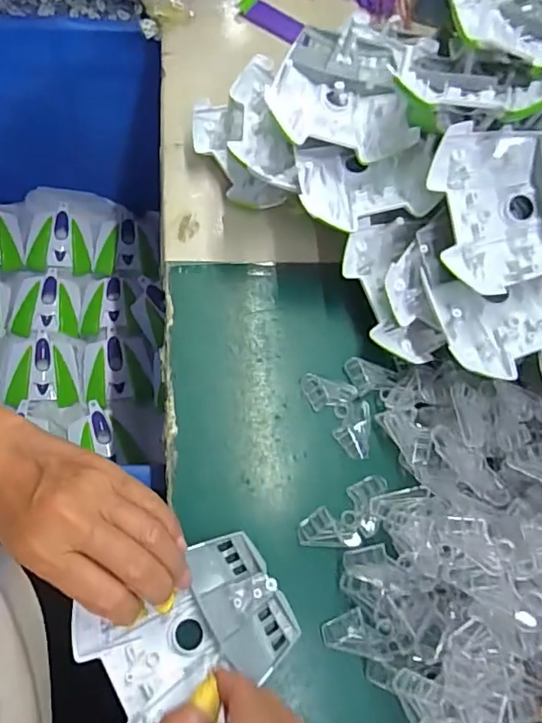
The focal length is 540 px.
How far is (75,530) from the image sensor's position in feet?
0.840

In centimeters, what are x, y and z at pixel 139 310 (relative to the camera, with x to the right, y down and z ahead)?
(-18.4, -7.1, 72.6)

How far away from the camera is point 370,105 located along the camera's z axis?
15.12 inches

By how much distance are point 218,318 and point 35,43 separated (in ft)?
1.341

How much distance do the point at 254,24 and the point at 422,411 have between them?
0.385m

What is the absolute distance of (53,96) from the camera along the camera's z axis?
608 millimetres

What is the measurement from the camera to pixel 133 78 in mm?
587

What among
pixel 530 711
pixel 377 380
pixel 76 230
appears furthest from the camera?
pixel 76 230

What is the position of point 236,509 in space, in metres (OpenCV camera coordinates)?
(-0.023, 0.093, 0.340)

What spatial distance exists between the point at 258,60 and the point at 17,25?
1.056ft

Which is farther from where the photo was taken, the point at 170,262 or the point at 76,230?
the point at 76,230

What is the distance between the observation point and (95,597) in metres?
0.254

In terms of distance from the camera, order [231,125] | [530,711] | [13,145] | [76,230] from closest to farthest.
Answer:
[530,711], [231,125], [13,145], [76,230]

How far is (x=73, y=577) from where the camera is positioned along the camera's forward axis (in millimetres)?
253

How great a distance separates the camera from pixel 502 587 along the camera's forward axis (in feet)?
0.975

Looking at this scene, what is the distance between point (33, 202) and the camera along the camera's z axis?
0.770 meters

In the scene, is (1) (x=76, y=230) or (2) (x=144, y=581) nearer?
(2) (x=144, y=581)

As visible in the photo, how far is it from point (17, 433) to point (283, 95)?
27.3 centimetres

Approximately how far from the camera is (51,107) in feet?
2.047

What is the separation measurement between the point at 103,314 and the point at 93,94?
0.273 meters

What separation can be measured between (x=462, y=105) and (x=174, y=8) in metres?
0.296

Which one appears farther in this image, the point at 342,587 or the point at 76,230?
the point at 76,230

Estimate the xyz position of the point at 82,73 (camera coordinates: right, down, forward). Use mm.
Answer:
(-213, -322, 580)
